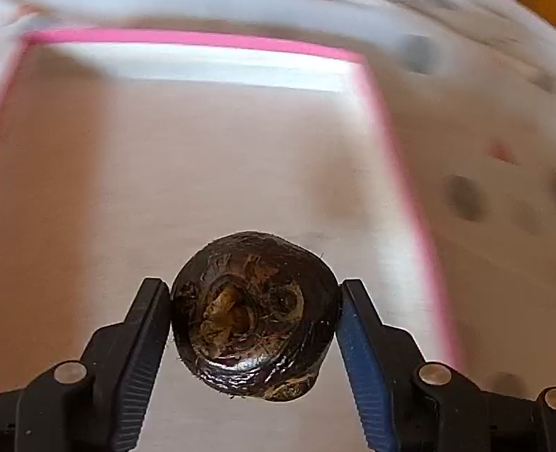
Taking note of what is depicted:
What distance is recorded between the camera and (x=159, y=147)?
0.672 feet

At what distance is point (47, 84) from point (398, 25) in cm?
23.8

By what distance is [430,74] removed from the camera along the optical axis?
29.1 centimetres

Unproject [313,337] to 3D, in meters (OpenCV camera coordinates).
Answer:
(0.009, 0.029, 0.110)

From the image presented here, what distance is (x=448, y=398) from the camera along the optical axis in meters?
0.072

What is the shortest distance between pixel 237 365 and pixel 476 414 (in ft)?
0.196

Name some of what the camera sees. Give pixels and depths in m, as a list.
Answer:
- dark fruit (254, 316): 0.108 m
- pink-rimmed tray (278, 177): 0.214 m

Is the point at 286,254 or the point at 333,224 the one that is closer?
the point at 286,254

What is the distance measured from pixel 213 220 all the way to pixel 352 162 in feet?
0.275

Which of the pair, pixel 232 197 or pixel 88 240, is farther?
pixel 232 197

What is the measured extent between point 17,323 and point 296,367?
4.47 inches

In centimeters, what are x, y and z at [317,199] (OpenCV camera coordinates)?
(1.9, -1.3, 21.3)

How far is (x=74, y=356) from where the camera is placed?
14.9 cm

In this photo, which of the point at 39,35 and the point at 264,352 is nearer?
the point at 264,352

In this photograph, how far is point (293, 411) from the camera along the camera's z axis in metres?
0.161

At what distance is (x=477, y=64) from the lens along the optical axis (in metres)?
0.297

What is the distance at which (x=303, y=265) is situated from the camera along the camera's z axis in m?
0.115

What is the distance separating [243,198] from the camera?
203 millimetres
